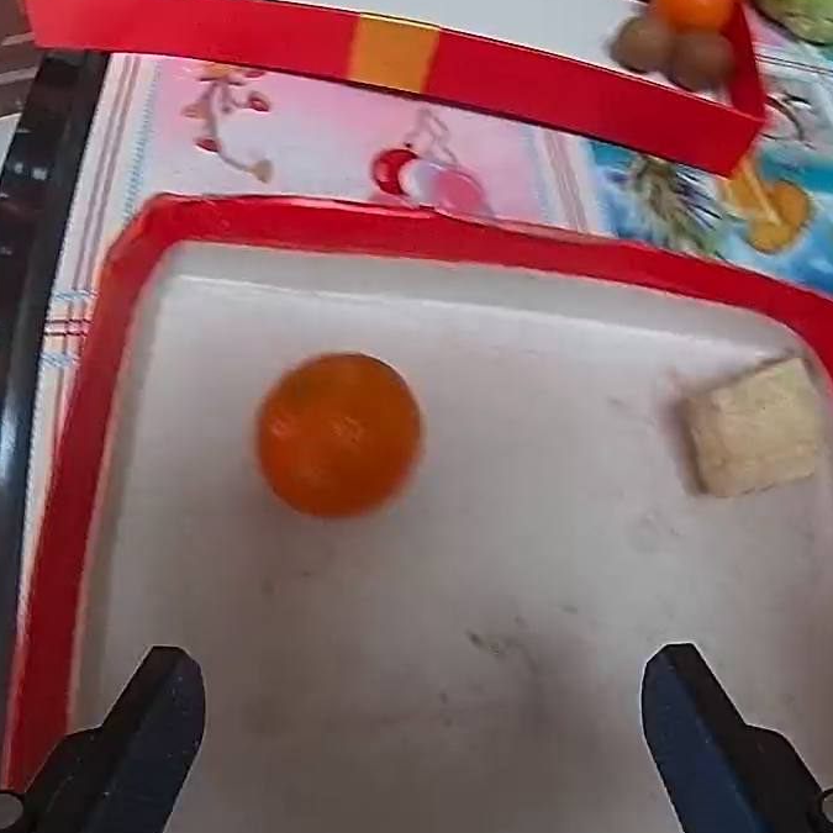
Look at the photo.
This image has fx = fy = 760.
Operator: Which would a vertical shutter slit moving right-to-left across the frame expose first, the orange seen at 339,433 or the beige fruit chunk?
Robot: the beige fruit chunk
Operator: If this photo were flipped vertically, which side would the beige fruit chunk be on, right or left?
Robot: right
